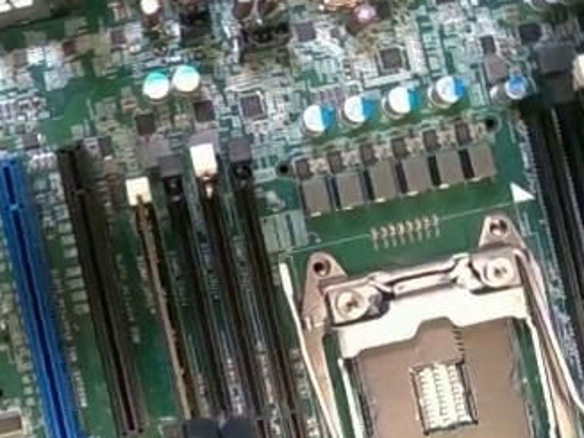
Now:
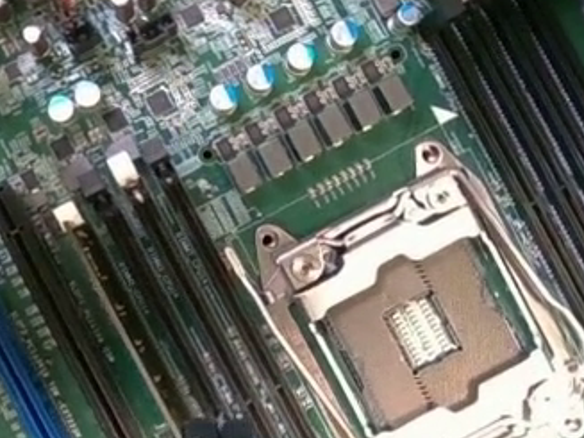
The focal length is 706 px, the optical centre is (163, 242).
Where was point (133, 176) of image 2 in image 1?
[211, 169]
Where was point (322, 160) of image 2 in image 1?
[392, 204]
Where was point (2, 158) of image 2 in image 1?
[84, 117]
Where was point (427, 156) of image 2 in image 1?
[494, 229]
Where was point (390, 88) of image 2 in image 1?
[477, 154]
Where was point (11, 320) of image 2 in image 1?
[50, 277]
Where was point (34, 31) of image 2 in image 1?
[153, 4]
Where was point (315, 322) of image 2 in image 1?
[344, 359]
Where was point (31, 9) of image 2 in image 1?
out of view
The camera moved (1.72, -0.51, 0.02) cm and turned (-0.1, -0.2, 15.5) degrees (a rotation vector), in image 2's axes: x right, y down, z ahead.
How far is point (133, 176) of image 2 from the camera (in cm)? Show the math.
Match in image 1: (211, 169)
Lens distortion: small
Without the rotation = (211, 169) rotated by (0.1, 0.2, -15.5) degrees = (192, 157)
Parallax in x = 192 - 133 = 59 px
Pixels from centre = 192 - 163 = 29 px
Depth = (focal length · move right - pixels from centre · move ahead) / parallax = (706 · 1.72 - 29 · 0.02) / 59 = (1214.32 - 0.58) / 59 = 1213.74 / 59 = 20.6 cm
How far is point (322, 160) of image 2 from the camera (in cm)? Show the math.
Match in image 1: (392, 204)
Lens distortion: small
Without the rotation = (392, 204) rotated by (0.1, 0.2, -15.5) degrees = (376, 143)
Parallax in x = 376 - 322 = 54 px
Pixels from centre = 376 - 163 = 213 px
Depth = (focal length · move right - pixels from centre · move ahead) / parallax = (706 · 1.72 - 213 · 0.02) / 54 = (1214.32 - 4.26) / 54 = 1210.06 / 54 = 22.4 cm
